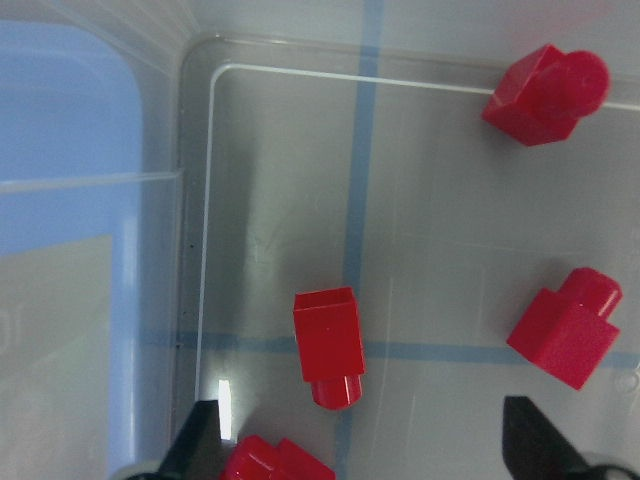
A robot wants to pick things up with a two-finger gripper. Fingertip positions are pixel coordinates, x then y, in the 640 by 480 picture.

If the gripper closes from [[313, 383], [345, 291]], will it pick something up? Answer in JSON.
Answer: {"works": false, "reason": "finger_hits_object"}

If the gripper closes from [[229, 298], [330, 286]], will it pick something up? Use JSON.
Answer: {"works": false, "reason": "finger_hits_object"}

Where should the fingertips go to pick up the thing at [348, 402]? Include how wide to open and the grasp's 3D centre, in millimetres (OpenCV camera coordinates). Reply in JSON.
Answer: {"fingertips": [[279, 345], [378, 330]], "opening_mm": 53, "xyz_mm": [4, 51, 245]}

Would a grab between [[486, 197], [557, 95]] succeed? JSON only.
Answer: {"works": false, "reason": "finger_hits_object"}

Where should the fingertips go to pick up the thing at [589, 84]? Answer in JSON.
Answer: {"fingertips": [[524, 28], [557, 164]]}

